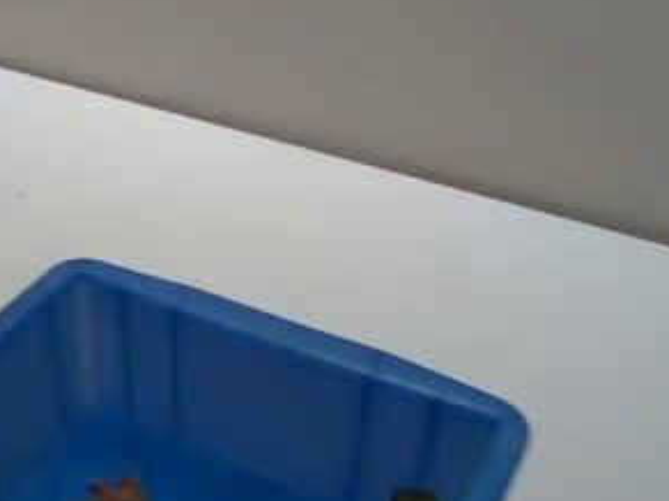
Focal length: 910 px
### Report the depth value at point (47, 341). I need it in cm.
32.5 cm

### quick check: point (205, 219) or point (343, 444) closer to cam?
point (343, 444)

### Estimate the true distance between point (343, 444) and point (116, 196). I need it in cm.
24.5 cm

